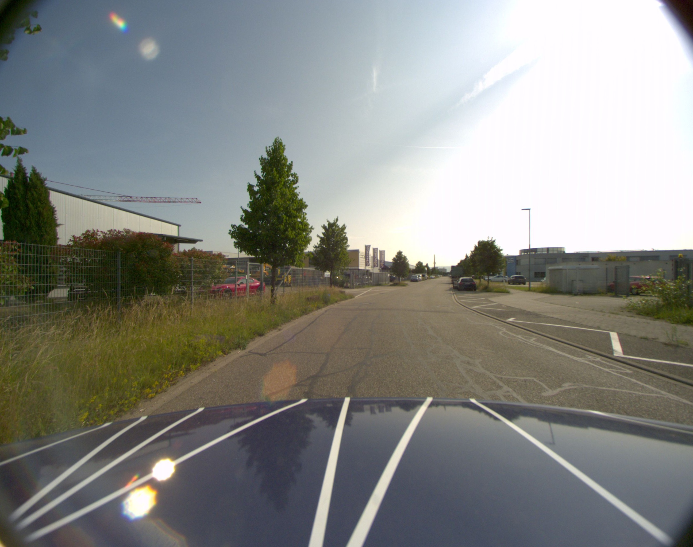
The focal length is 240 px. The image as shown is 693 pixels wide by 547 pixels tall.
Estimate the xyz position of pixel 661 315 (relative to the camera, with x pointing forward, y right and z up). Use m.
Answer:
(8.70, 11.21, -1.39)

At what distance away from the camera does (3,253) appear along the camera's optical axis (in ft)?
15.8

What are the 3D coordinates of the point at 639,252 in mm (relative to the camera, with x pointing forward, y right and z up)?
(55153, 66167, 5403)

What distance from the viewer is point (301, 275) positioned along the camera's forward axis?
59.8ft

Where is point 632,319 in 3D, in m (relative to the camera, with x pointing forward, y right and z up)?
(8.75, 10.22, -1.56)

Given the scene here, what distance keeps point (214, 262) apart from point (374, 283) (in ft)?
88.1

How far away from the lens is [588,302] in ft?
47.0

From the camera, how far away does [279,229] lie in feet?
26.4

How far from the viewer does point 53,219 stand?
38.0 ft

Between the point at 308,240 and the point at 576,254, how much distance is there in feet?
245

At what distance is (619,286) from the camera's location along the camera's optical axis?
17668 millimetres

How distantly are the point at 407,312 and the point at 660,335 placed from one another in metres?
7.35

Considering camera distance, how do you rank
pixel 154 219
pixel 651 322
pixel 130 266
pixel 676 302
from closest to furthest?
pixel 130 266 → pixel 651 322 → pixel 676 302 → pixel 154 219

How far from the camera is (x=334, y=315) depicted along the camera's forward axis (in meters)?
10.4

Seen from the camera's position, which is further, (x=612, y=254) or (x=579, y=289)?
(x=612, y=254)

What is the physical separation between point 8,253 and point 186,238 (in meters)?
25.2

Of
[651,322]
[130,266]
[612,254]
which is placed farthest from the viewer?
[612,254]

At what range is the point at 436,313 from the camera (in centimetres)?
1085

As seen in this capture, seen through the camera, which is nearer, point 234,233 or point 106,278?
point 106,278

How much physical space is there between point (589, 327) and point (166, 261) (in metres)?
13.8

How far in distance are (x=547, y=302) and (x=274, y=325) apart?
16.0m

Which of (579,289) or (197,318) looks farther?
(579,289)

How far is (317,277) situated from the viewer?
20.6m
